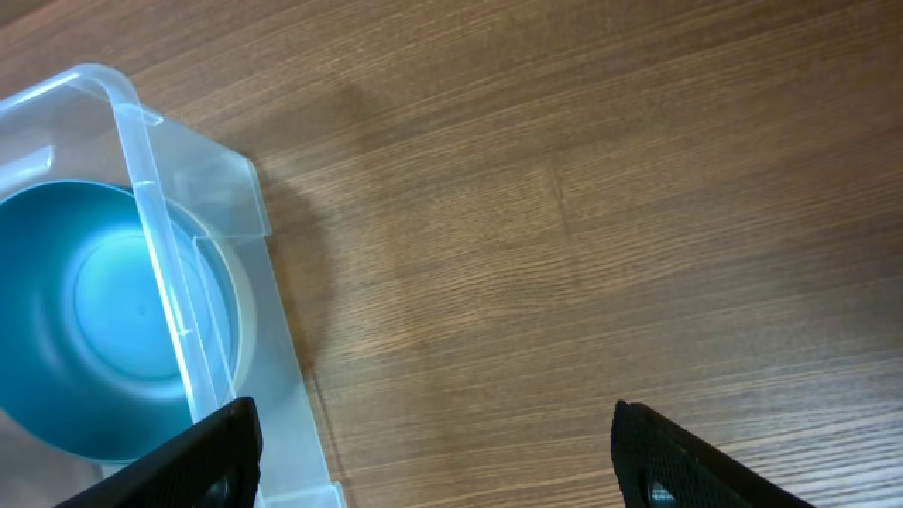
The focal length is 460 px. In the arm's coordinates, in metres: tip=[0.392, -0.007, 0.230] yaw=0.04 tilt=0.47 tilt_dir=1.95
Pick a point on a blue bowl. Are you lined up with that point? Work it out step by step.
Blue bowl: at (92, 390)
Going straight down, the gripper lands at: (503, 304)
Error right in the image ≈ -0.319 m
Error up in the image ≈ -0.073 m
Image right, in the arm's axes = (cos(yaw), sin(yaw)) = (cos(0.04), sin(0.04)) = (0.999, 0.040)
Image up, in the arm's axes = (-sin(yaw), cos(yaw)) = (-0.040, 0.999)
Move = error right * image right + error up * image up = -0.319 * (0.999, 0.040) + (-0.073) * (-0.040, 0.999) = (-0.316, -0.086) m
New position = tip + move = (0.392, -0.007) + (-0.316, -0.086) = (0.076, -0.093) m
Distance to move = sqrt((-0.316)^2 + (-0.086)^2) = 0.327 m
Lined up (within 0.02 m)? 0.327 >= 0.02, so no
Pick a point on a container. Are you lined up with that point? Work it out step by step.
Container: at (92, 147)
Going straight down, the gripper lands at: (503, 304)
Error right in the image ≈ -0.261 m
Error up in the image ≈ 0.103 m
Image right, in the arm's axes = (cos(yaw), sin(yaw)) = (cos(0.04), sin(0.04)) = (0.999, 0.040)
Image up, in the arm's axes = (-sin(yaw), cos(yaw)) = (-0.040, 0.999)
Move = error right * image right + error up * image up = -0.261 * (0.999, 0.040) + 0.103 * (-0.040, 0.999) = (-0.265, 0.092) m
New position = tip + move = (0.392, -0.007) + (-0.265, 0.092) = (0.127, 0.085) m
Distance to move = sqrt((-0.265)^2 + 0.092^2) = 0.281 m
Lined up (within 0.02 m)? 0.281 >= 0.02, so no
